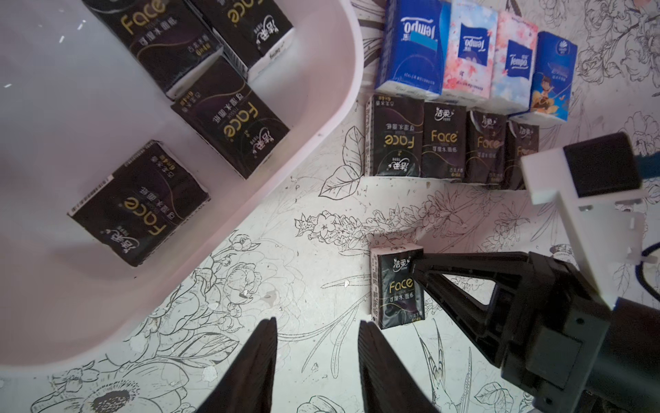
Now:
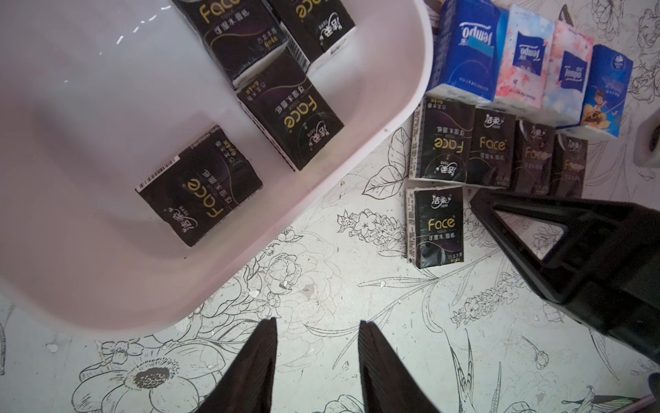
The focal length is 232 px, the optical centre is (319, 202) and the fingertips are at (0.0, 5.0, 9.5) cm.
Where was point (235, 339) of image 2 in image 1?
[197, 353]
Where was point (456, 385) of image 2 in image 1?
[428, 374]
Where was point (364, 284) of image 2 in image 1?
[328, 285]
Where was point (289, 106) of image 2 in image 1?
[227, 115]
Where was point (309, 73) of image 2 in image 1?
[251, 79]
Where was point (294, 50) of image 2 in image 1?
[230, 57]
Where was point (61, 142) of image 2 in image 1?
out of view
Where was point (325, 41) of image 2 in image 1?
[262, 45]
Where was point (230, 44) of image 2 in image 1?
[158, 54]
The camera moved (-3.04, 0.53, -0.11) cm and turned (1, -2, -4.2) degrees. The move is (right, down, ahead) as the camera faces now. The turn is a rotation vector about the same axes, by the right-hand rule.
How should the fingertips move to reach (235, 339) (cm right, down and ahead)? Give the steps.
Same point in image 1: (197, 353)
Lens distortion: small
With the camera's turn undone = (197, 353) rotated by (-1, 2, 4.2) degrees = (195, 347)
Parallax in x = 195 - 235 = -40 px
Pixels from centre = 195 - 319 = -124 px
Depth = (focal length * move right - pixels from centre * move ahead) / parallax = (232 * (-3.04) - (-124) * (-0.11)) / (-40) = (-705.28 - 13.64) / (-40) = -718.92 / (-40) = 18.0 cm
Right of the camera: about -6.5 cm
Down from the camera: about 9.9 cm
From the fingertips = (right, down, depth) - fingertips = (-6.5, 9.9, 18.0) - (0.0, 5.0, 9.5) = (-6.5, 4.9, 8.5) cm
Between the fingers? no
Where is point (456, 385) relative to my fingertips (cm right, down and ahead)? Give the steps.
Same point in image 1: (428, 374)
Lens distortion: small
With the camera's turn undone = (428, 374) rotated by (-1, 2, 4.2) degrees = (426, 391)
Parallax in x = 426 - 456 = -30 px
Pixels from centre = 426 - 319 = 107 px
Depth = (focal length * move right - pixels from centre * move ahead) / parallax = (232 * (-3.04) - 107 * (-0.11)) / (-30) = (-705.28 - (-11.77)) / (-30) = -693.51 / (-30) = 23.1 cm
Right of the camera: about 13.7 cm
Down from the camera: about 17.1 cm
From the fingertips = (right, down, depth) - fingertips = (13.7, 17.1, 23.1) - (0.0, 5.0, 9.5) = (13.7, 12.1, 13.6) cm
Between the fingers? no
